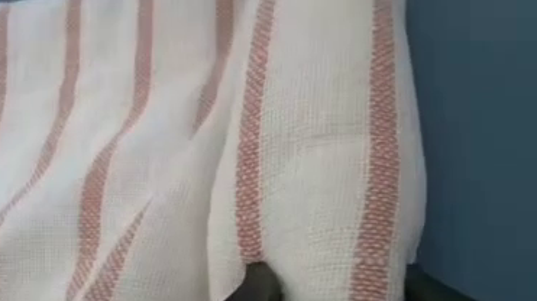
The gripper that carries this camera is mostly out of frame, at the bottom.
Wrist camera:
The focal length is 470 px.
The off-center distance of the towel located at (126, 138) from the gripper centerline is 67 millimetres left.
Viewed through the wrist-mounted camera, the towel is displaced vertically from the gripper's boresight by 25 millimetres up.
Only counting the approach direction, the towel is forward of the fingertip plane by 65 millimetres.
